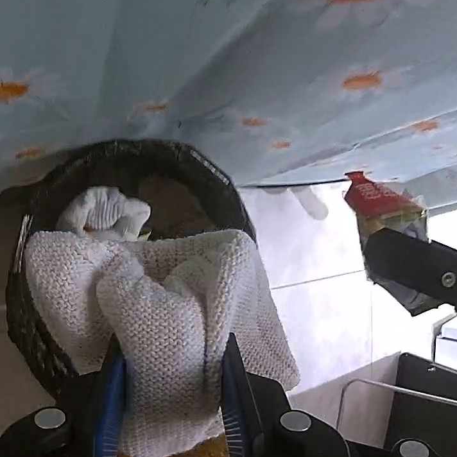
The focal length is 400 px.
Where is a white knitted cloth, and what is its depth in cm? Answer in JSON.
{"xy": [172, 300], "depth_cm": 10.9}
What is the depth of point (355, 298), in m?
1.147
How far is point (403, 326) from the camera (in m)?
1.231
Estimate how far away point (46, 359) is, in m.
0.319
